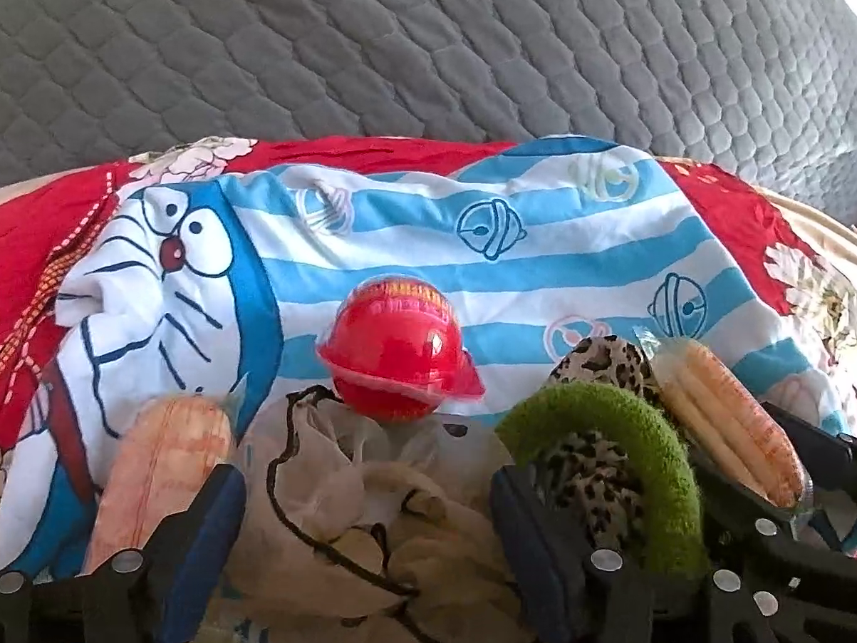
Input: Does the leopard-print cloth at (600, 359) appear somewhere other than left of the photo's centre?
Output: Yes.
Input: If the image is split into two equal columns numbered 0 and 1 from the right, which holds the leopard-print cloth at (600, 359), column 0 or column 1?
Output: Column 0.
